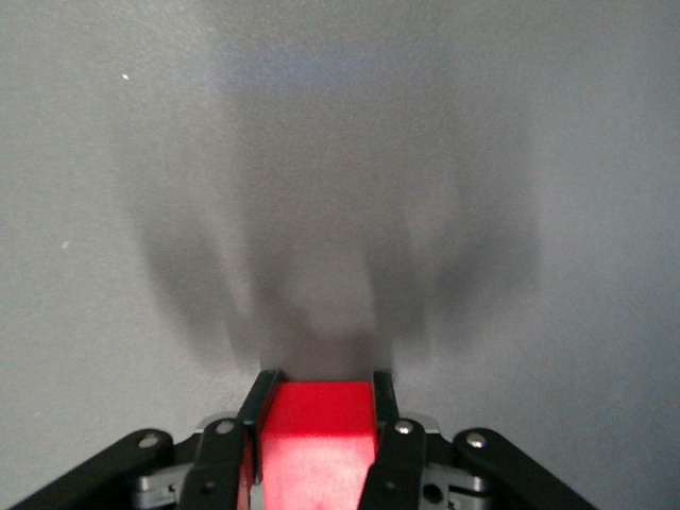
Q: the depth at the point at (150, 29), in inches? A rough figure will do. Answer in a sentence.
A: From where the picture was taken, the point at (150, 29) is about 5 in away.
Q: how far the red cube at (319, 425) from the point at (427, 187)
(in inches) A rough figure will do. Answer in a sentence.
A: Going straight from the red cube at (319, 425) to the point at (427, 187) covers 3 in.
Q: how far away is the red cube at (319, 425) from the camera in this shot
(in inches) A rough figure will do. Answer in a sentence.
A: The red cube at (319, 425) sits 5 in from the camera.
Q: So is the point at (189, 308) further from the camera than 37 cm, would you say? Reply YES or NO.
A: NO.
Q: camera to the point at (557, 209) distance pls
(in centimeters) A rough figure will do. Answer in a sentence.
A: The distance between the lens and the point at (557, 209) is 15 cm.
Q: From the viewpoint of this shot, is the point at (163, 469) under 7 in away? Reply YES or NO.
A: YES.
